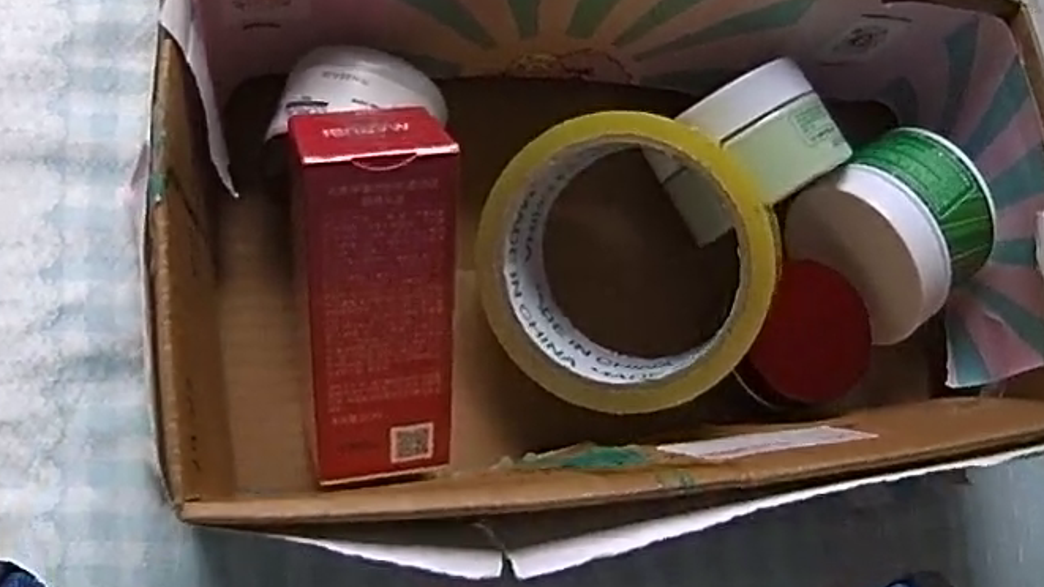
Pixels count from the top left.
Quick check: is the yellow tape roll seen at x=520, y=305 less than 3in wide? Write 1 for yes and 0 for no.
0
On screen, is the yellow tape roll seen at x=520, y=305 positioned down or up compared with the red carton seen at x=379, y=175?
down
